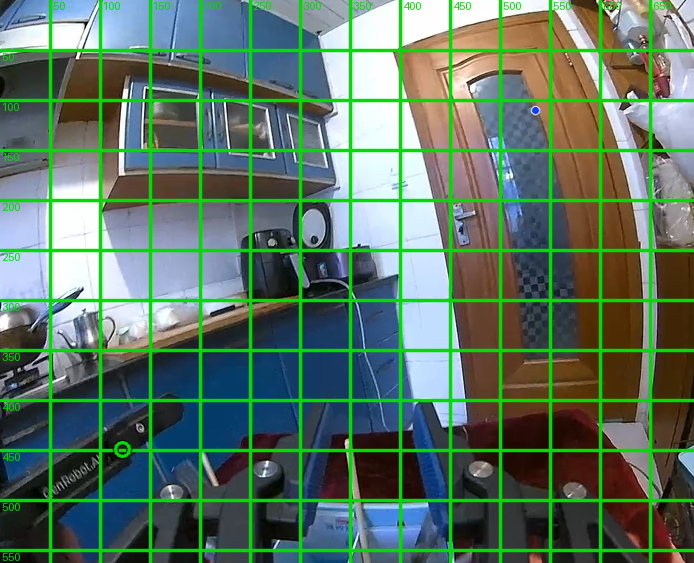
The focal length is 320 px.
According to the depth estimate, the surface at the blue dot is 105 cm from the camera.
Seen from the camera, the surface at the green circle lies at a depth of 11 cm.
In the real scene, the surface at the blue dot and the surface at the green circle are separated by 152 cm, point to point.
